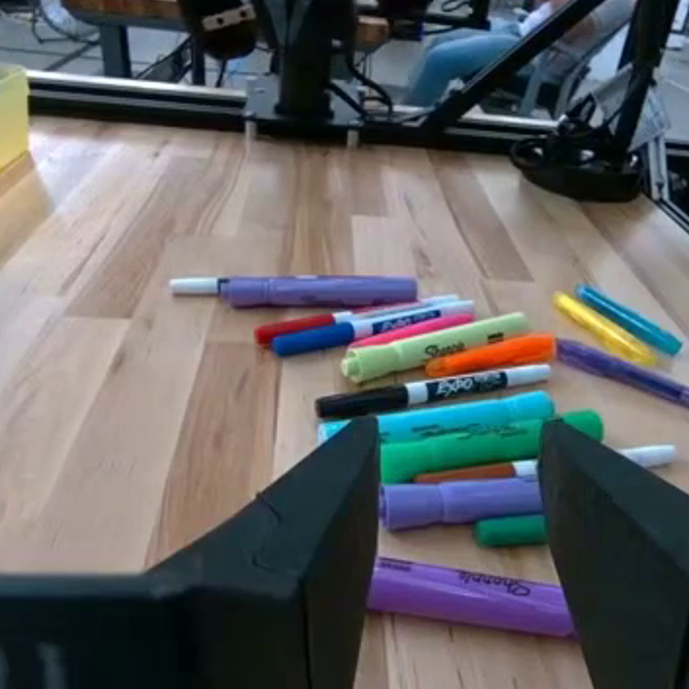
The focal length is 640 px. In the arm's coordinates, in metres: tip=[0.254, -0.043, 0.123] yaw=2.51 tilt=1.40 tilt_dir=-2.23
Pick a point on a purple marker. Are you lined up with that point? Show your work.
Purple marker: pixel (416, 590)
Spot straight below the gripper: below the image
Gap right in the image ≈ 0.006 m
Gap up in the image ≈ 0.069 m
Image right, in the arm's axes = (cos(yaw), sin(yaw)) = (cos(2.51), sin(2.51)) = (-0.807, 0.590)
Image up, in the arm's axes = (-sin(yaw), cos(yaw)) = (-0.590, -0.807)
Move = gap right * image right + gap up * image up = 0.006 * (-0.807, 0.590) + 0.069 * (-0.590, -0.807) = (-0.046, -0.052) m
Target = tip + move = (0.254, -0.043) + (-0.046, -0.052) = (0.208, -0.095) m
Distance to move = sqrt((-0.046)^2 + (-0.052)^2) = 0.069 m
Lined up (within 0.02 m)? 0.069 >= 0.02, so no
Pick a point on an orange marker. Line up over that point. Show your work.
Orange marker: pixel (529, 348)
Spot straight below the gripper: below the image
Gap right in the image ≈ 0.074 m
Gap up in the image ≈ 0.244 m
Image right, in the arm's axes = (cos(yaw), sin(yaw)) = (cos(2.51), sin(2.51)) = (-0.807, 0.590)
Image up, in the arm's axes = (-sin(yaw), cos(yaw)) = (-0.590, -0.807)
Move = gap right * image right + gap up * image up = 0.074 * (-0.807, 0.590) + 0.244 * (-0.590, -0.807) = (-0.204, -0.153) m
Target = tip + move = (0.254, -0.043) + (-0.204, -0.153) = (0.050, -0.196) m
Distance to move = sqrt((-0.204)^2 + (-0.153)^2) = 0.255 m
Lined up to begin with (within 0.02 m)? 0.255 >= 0.02, so no
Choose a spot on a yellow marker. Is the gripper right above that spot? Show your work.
Yellow marker: pixel (619, 340)
Spot straight below the gripper: below the image
Gap right in the image ≈ 0.136 m
Gap up in the image ≈ 0.266 m
Image right, in the arm's axes = (cos(yaw), sin(yaw)) = (cos(2.51), sin(2.51)) = (-0.807, 0.590)
Image up, in the arm's axes = (-sin(yaw), cos(yaw)) = (-0.590, -0.807)
Move = gap right * image right + gap up * image up = 0.136 * (-0.807, 0.590) + 0.266 * (-0.590, -0.807) = (-0.267, -0.134) m
Target = tip + move = (0.254, -0.043) + (-0.267, -0.134) = (-0.013, -0.177) m
Distance to move = sqrt((-0.267)^2 + (-0.134)^2) = 0.299 m
Lined up (within 0.02 m)? 0.299 >= 0.02, so no
